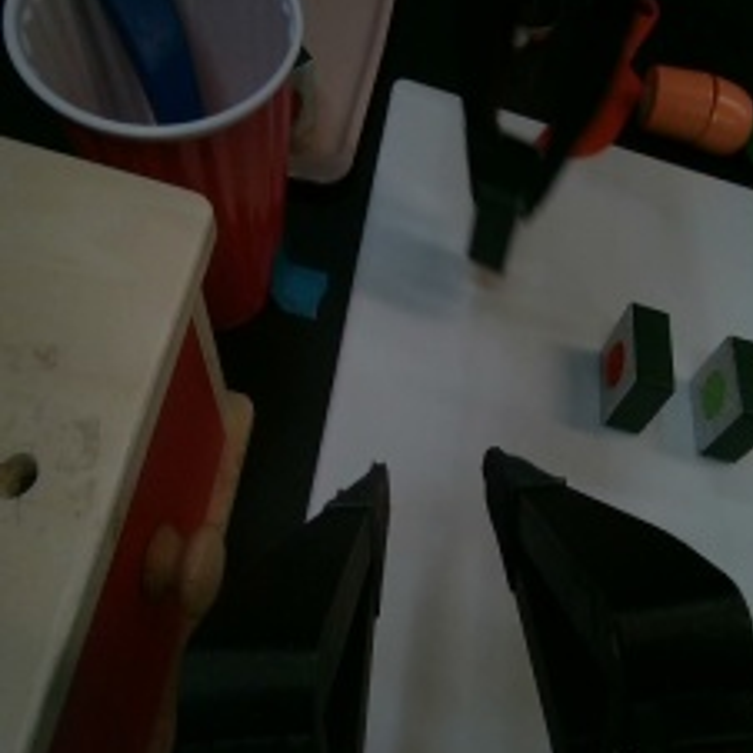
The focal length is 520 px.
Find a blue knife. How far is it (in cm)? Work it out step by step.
Position in the image: (151, 51)
Opposite edges: (129, 50), (183, 23)
Size in the image = √((183 - 129)² + (50 - 23)²) = 60 px
Actual size ≈ 2.2 cm
Depth = focal length × actual size / size in the image = 520 × 2.2 / 60 = 19.1 cm
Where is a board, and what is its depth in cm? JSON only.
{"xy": [501, 434], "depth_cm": 25.5}
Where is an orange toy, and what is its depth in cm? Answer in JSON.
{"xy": [694, 101], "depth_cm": 34.2}
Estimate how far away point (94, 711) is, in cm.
13.5
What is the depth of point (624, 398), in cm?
24.7
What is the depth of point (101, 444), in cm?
12.1
